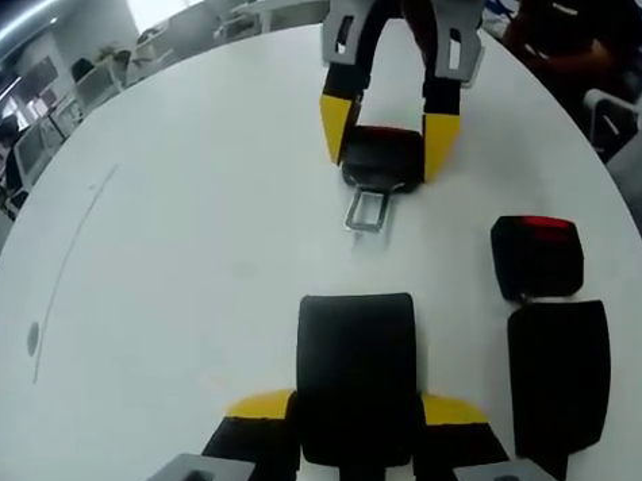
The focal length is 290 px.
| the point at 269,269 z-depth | 16.8 cm |
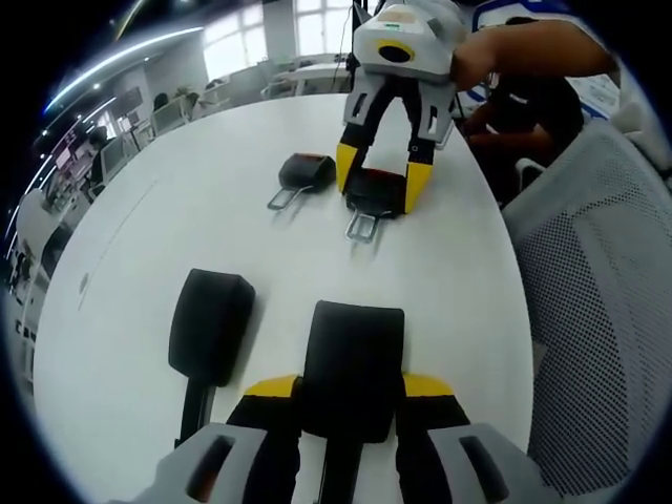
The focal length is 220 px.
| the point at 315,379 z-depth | 9.3 cm |
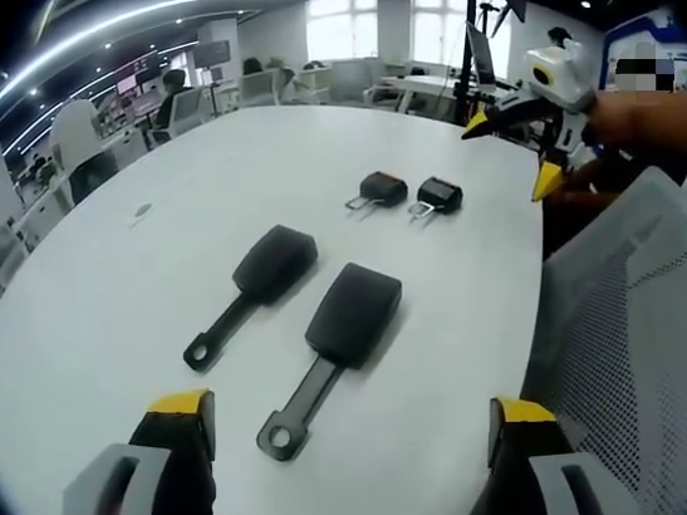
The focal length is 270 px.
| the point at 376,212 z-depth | 31.5 cm |
